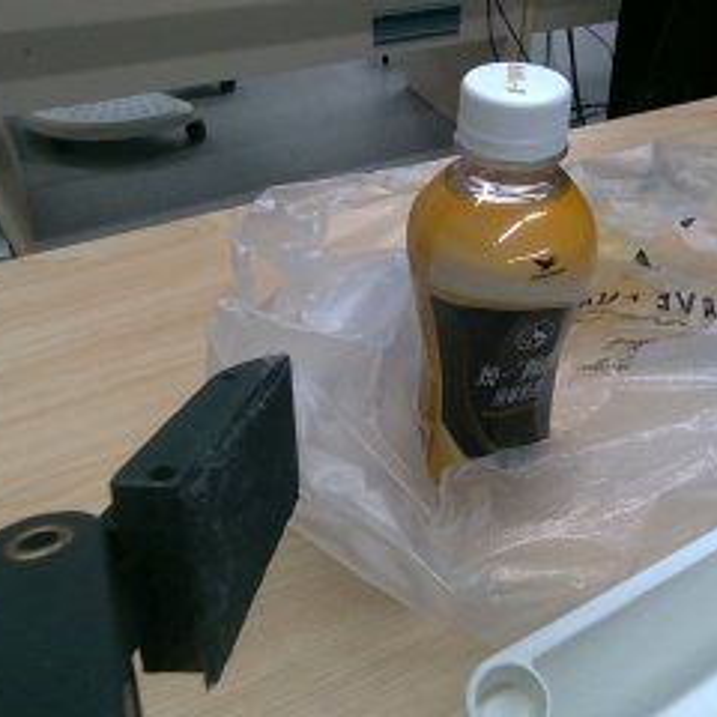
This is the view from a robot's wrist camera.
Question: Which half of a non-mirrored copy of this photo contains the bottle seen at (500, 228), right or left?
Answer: right

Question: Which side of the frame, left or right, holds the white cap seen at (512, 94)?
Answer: right

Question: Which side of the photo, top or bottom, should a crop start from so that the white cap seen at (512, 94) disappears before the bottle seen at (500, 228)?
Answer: top

